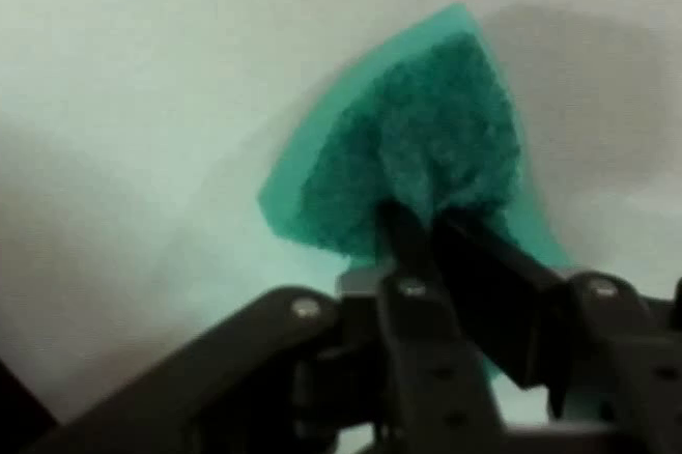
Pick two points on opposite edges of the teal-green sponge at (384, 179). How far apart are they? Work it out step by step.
Physical size ≈ 6.1 cm
Endpoints: (266, 222), (522, 131)
Size in the image = √((522 - 266)² + (222 - 131)²) = 272 px
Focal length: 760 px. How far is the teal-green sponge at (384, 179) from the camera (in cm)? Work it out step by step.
Depth = focal length × physical size / size in the image = 760 × 6.1 / 272 = 17.0 cm
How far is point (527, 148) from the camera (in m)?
0.176
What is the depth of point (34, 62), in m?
0.184
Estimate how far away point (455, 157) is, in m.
0.160
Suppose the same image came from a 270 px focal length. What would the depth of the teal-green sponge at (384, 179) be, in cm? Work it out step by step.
Depth = focal length × physical size / size in the image = 270 × 6.1 / 272 = 6.1 cm
